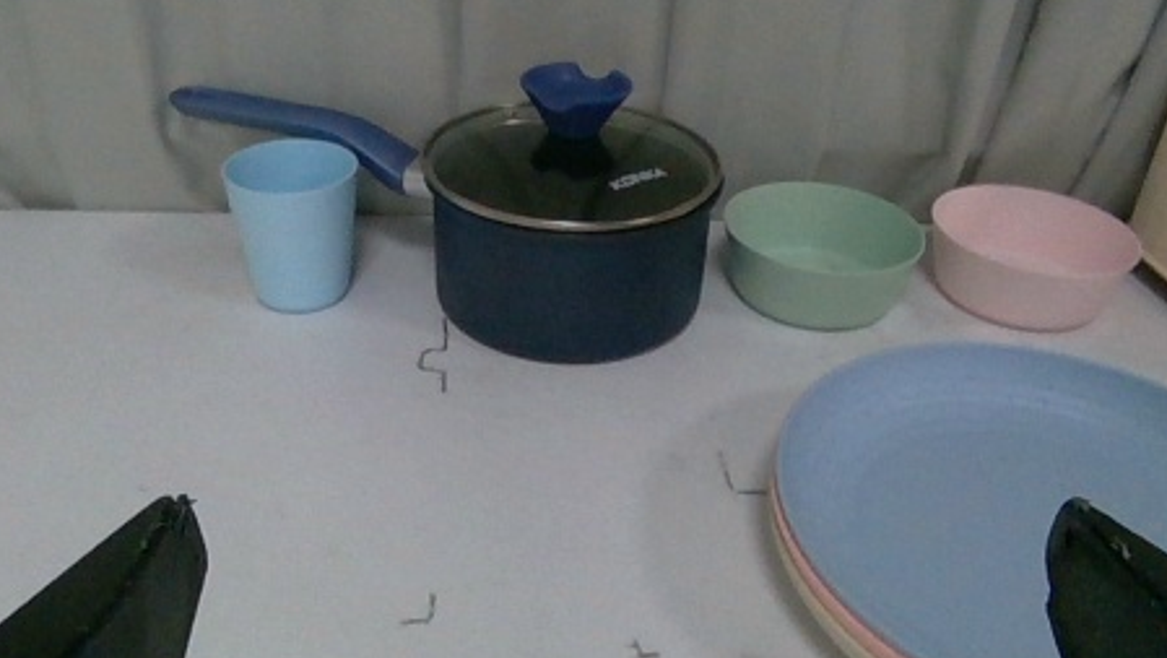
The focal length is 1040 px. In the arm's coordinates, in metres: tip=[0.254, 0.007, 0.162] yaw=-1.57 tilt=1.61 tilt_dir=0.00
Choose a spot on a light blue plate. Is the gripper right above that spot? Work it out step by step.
Light blue plate: at (929, 466)
Going straight down, the gripper lands: below the image
Error right in the image ~ 0.197 m
Error up in the image ~ 0.308 m
Image right, in the arm's axes = (cos(yaw), sin(yaw)) = (cos(-1.57), sin(-1.57)) = (0.001, -1.000)
Image up, in the arm's axes = (-sin(yaw), cos(yaw)) = (1.000, 0.001)
Move = error right * image right + error up * image up = 0.197 * (0.001, -1.000) + 0.308 * (1.000, 0.001) = (0.308, -0.197) m
Target = tip + move = (0.254, 0.007) + (0.308, -0.197) = (0.562, -0.190) m
Length of the move = sqrt(0.308**2 + (-0.197)**2) = 0.366 m
Lined up (within 0.02 m)? 0.366 >= 0.02, so no
